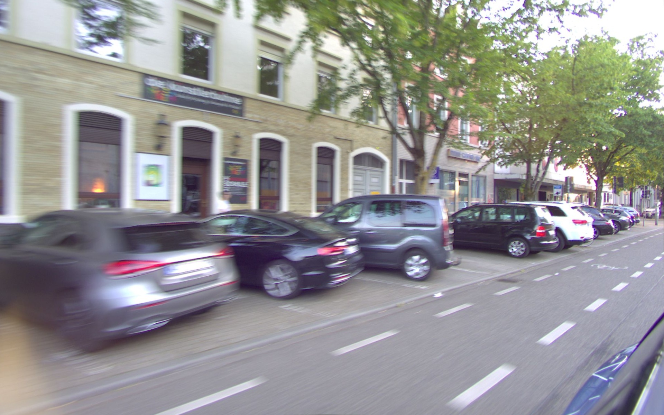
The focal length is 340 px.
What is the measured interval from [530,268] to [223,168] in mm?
9080

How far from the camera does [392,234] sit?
7.37 metres

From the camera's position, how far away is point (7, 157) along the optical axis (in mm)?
7586

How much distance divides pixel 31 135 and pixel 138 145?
214 centimetres

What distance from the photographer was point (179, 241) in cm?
393

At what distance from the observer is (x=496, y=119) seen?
53.7 feet

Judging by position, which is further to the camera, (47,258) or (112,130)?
(112,130)

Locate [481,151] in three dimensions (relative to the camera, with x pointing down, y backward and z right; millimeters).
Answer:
(-3149, -21574, 9656)

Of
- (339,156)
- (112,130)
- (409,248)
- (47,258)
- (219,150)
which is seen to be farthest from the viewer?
(339,156)

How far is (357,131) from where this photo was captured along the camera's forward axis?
14456mm

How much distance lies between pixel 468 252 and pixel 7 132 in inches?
493

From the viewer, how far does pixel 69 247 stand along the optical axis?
3.89m

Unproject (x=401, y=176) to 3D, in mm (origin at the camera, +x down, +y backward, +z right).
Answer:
(-1426, -18911, 4082)

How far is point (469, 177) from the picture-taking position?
20669mm

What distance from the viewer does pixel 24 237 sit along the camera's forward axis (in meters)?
4.50

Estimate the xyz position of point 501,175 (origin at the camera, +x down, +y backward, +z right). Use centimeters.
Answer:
(-181, -2278, 1155)

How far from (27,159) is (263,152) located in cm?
611

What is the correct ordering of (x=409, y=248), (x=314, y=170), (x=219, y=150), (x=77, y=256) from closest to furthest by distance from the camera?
(x=77, y=256) → (x=409, y=248) → (x=219, y=150) → (x=314, y=170)

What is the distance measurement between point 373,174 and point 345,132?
8.11ft

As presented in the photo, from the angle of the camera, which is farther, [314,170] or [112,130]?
[314,170]

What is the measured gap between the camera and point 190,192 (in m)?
12.3

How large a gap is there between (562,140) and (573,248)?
14.3 feet

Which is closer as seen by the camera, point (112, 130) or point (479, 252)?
point (112, 130)
